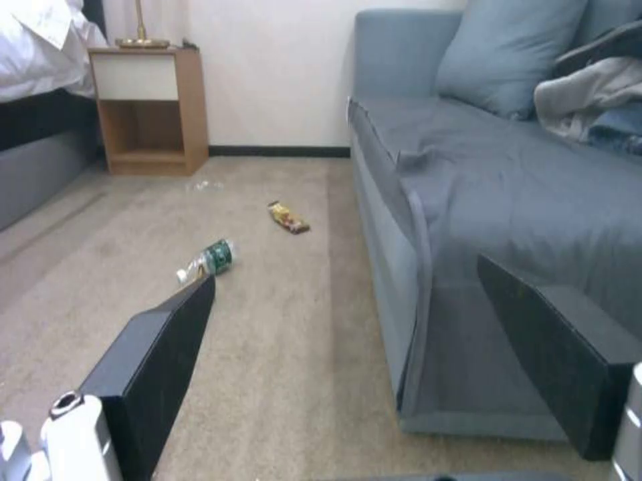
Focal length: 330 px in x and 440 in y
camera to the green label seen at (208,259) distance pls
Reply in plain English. The estimated depth of the green label seen at (208,259) from the camera is 35.1 inches.
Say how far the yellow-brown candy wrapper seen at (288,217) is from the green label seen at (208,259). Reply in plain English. The green label seen at (208,259) lies at a distance from the yellow-brown candy wrapper seen at (288,217) of about 15.1 inches.
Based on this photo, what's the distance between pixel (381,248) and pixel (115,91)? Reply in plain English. The real-world distance between pixel (381,248) and pixel (115,91) is approximately 57.8 inches.
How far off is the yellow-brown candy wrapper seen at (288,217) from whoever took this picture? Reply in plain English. The yellow-brown candy wrapper seen at (288,217) has a depth from the camera of 47.6 inches.
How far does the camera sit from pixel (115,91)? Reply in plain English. Pixel (115,91) appears at a camera distance of 58.7 inches.
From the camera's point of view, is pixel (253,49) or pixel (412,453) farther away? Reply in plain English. In this photo, of pixel (412,453) and pixel (253,49), the more distant one is pixel (253,49).
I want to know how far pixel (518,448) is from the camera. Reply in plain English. Pixel (518,448) is at a depth of 20.5 inches.
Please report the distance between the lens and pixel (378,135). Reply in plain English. The photo places pixel (378,135) at a depth of 29.8 inches.
